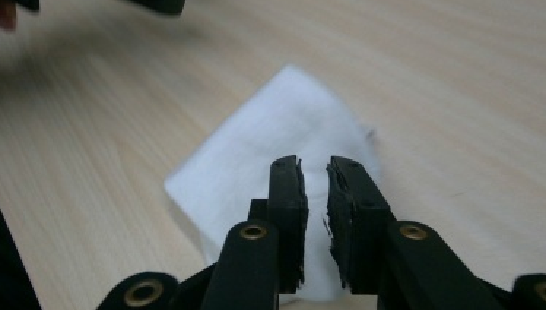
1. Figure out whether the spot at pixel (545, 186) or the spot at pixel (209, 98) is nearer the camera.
The spot at pixel (545, 186).
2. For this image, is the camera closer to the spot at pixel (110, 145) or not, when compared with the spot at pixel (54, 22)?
Yep.
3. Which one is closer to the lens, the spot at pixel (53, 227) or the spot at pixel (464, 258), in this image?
The spot at pixel (464, 258).
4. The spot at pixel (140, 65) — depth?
20.9 centimetres.
